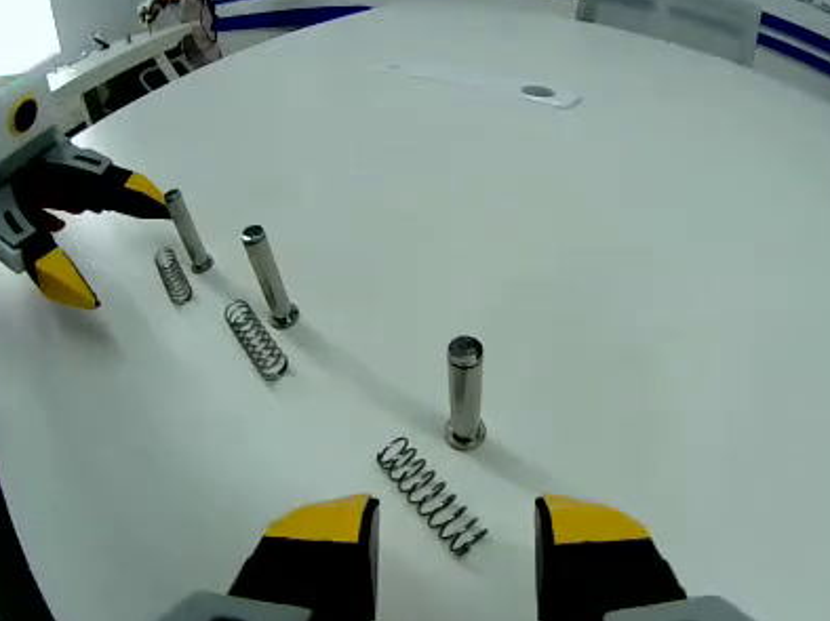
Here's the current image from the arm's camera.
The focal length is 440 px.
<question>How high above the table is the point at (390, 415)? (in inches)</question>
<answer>Its height is 0.0 inches.</answer>
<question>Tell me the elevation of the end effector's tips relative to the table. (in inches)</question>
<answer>The drop is 1.4 inches.</answer>
